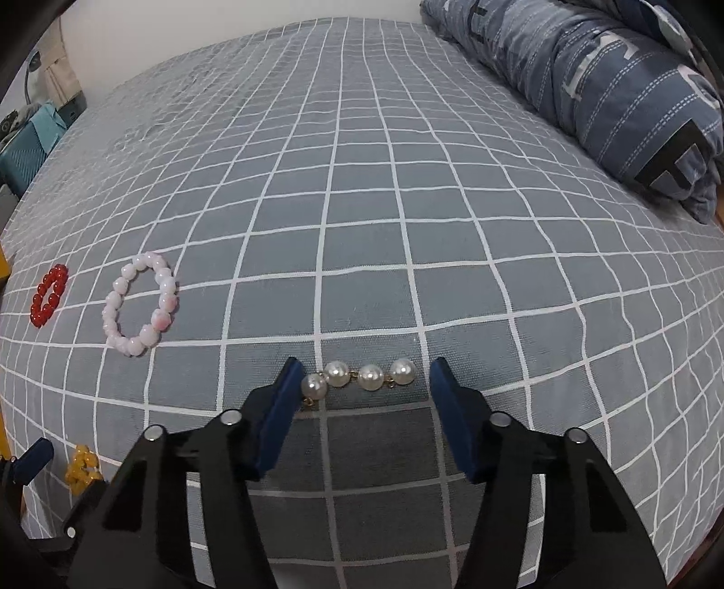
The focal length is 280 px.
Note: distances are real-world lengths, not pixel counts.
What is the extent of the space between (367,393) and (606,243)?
0.696 feet

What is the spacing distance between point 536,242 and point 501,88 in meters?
0.463

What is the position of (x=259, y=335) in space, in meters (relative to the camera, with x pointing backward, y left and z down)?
(-0.130, 0.055, 0.020)

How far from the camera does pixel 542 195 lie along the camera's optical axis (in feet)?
0.624

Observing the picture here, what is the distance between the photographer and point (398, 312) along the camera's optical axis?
0.138 metres

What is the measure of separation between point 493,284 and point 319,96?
35.2 cm

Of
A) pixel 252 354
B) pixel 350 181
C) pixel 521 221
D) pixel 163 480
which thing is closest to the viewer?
pixel 163 480

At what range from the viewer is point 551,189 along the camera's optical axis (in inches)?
7.77

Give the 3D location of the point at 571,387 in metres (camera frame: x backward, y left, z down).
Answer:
(-0.115, -0.108, 0.049)

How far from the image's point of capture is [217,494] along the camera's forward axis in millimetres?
45

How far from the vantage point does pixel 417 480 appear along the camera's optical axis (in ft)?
0.327

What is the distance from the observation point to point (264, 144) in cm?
23.9

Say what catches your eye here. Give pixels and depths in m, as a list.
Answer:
- grey checked bedspread (407, 204): 0.181 m

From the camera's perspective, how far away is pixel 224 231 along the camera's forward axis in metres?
0.169

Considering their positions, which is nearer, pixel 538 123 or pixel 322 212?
pixel 322 212

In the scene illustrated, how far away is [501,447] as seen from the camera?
6.2 centimetres

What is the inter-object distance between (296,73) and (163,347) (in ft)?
1.739

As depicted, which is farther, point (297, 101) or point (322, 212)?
point (297, 101)
